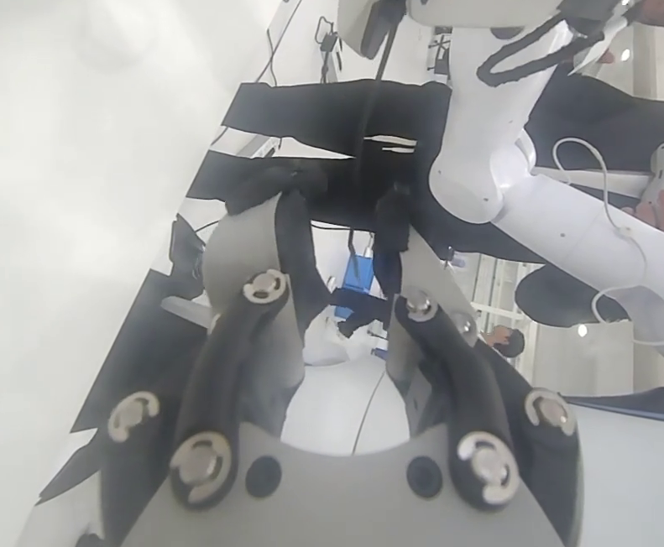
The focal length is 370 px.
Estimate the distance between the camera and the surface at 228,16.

~36.0 centimetres.

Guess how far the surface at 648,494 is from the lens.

~28.9 centimetres.

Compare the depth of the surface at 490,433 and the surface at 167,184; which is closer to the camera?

The surface at 490,433.

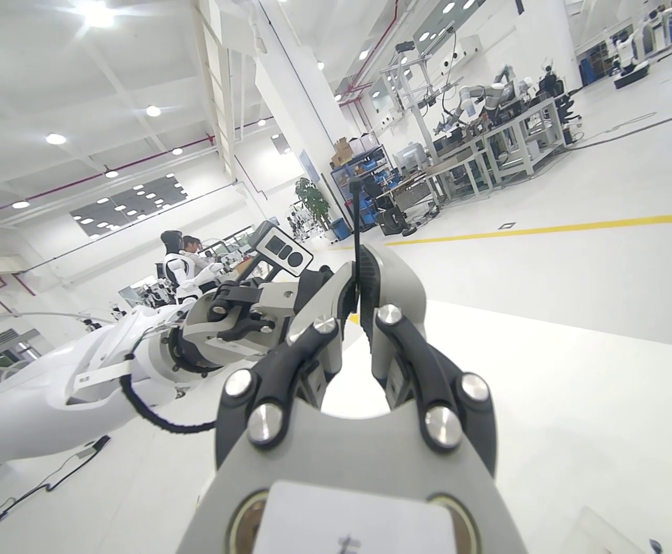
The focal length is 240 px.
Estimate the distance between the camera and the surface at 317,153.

~525.7 centimetres.

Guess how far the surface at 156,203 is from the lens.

~682.0 centimetres.

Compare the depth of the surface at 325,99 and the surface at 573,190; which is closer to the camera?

The surface at 573,190.

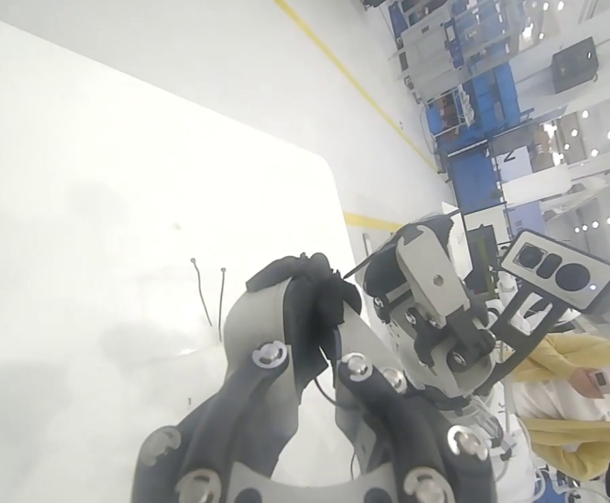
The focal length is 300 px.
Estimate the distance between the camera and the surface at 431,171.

~518.4 centimetres.

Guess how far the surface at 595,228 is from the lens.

~652.4 centimetres.

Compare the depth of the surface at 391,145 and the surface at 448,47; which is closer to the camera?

The surface at 391,145.

